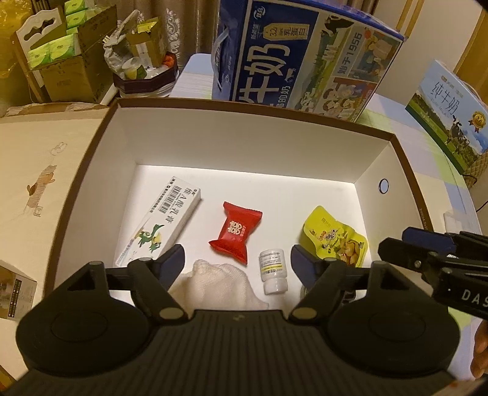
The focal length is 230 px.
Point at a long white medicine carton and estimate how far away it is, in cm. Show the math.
Location: (162, 222)
Edge pixels: (143, 218), (176, 239)
Size in pixels = sqrt((176 - 143)**2 + (239 - 218)**2) = 39 px
Actual size ~ 4.3 cm
Depth = focal length * actual size / size in pixels = 230 * 4.3 / 39 = 25.4 cm
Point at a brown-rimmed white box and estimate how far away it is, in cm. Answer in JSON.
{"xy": [101, 158], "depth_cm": 18.9}
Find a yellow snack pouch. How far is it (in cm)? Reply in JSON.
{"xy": [334, 238], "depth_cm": 26.3}
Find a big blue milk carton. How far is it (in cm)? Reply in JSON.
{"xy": [305, 58], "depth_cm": 24.9}
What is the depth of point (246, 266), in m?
0.249
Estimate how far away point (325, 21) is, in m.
0.201
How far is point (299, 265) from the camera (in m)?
0.123
